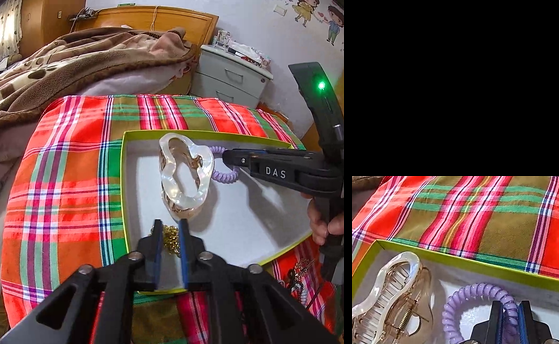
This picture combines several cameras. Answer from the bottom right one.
Query: Need the farther of the surface at column 491, row 206 and the surface at column 378, row 292 from the camera. Answer in a sentence.
Result: Between the surface at column 491, row 206 and the surface at column 378, row 292, the more distant from the lens is the surface at column 491, row 206.
Query: Give me the range from the camera to the surface at column 414, row 306. Answer in a sentence.
Result: Measured from the camera, the surface at column 414, row 306 is 12.9 centimetres away.
Query: For the surface at column 382, row 244 and the surface at column 455, row 308, how much farther from the camera is the first? Answer in a sentence.
Result: Measured from the camera, the surface at column 382, row 244 sits behind the surface at column 455, row 308 by 3.5 centimetres.
Query: The surface at column 382, row 244 and the surface at column 378, row 292: distance? Reply in plain English.
Result: Straight-line distance, the surface at column 382, row 244 to the surface at column 378, row 292: 5.3 centimetres.
Query: Report the depth value at the surface at column 527, row 222. Answer in a sentence.
Result: The surface at column 527, row 222 is at a depth of 14.8 centimetres.
Query: Now find how far the surface at column 527, row 222 is from the surface at column 414, row 306. Answer in a sentence.
Result: The Euclidean distance from the surface at column 414, row 306 to the surface at column 527, row 222 measures 10.9 centimetres.
